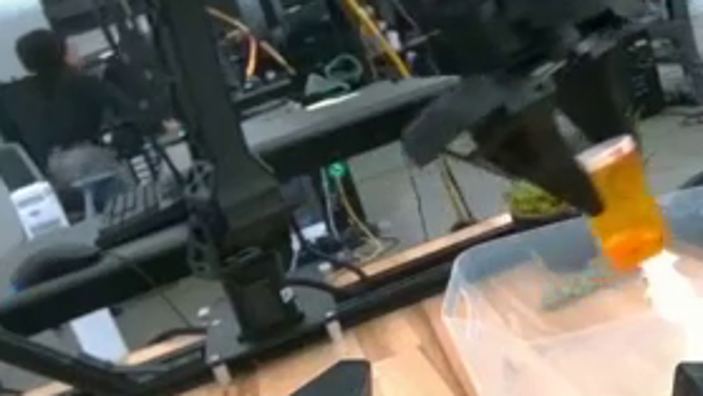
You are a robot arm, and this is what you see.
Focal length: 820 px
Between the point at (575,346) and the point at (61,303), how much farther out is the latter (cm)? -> approx. 70.4 centimetres
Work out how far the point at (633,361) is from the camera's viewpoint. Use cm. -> approx. 45.9 centimetres
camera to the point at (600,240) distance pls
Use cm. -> approx. 45.2 centimetres
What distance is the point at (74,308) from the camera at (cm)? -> approx. 117.4 centimetres
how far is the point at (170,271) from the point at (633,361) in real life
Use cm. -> approx. 83.7 centimetres
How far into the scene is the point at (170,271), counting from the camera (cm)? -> approx. 118.5 centimetres
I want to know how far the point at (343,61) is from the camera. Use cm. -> approx. 168.1 centimetres
